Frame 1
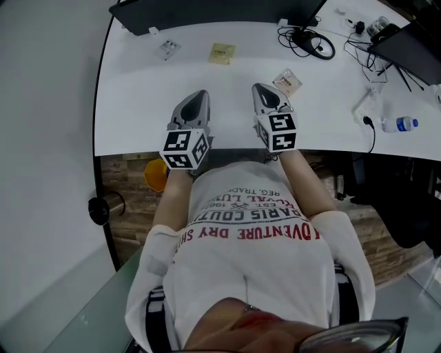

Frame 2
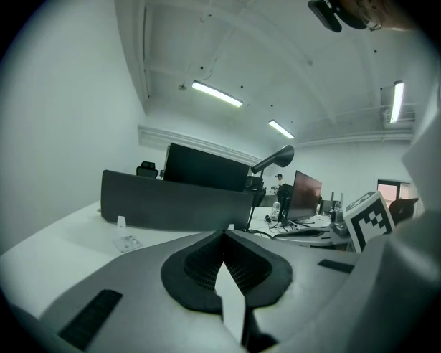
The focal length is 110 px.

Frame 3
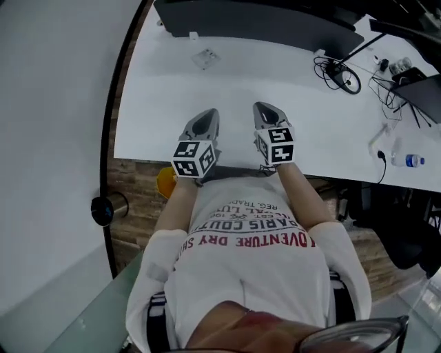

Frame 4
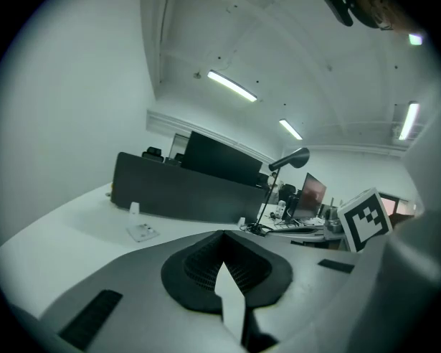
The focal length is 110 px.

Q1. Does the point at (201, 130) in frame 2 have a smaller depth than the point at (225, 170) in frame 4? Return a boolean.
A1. False

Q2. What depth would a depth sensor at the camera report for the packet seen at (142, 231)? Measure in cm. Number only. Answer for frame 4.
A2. 31

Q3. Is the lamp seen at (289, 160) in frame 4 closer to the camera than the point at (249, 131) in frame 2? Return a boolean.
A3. True

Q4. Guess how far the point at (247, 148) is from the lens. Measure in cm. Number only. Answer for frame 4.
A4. 355

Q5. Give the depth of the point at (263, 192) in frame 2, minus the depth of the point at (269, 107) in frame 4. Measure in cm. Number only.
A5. -106

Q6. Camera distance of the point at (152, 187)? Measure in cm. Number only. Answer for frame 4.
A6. 42

